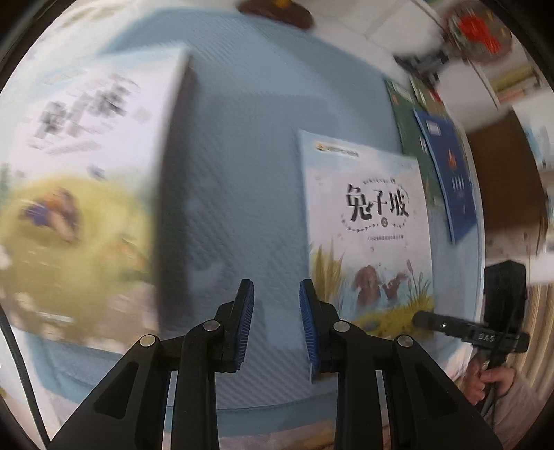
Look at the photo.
1. What's the camera depth reading for the spot at pixel (267, 333)? No need to be exact.
It's roughly 156 mm from the lens.
2. If you stretched a string from the spot at pixel (207, 329) straight to the spot at pixel (267, 333), how long would it be? No need to be exact.
The distance is about 98 mm.
3. Please report the distance between the lens and the spot at pixel (228, 55). No need to be exact.
It's about 174 mm away.
4. Camera distance of the spot at pixel (203, 89)? No need to be exact.
Its depth is about 161 mm.
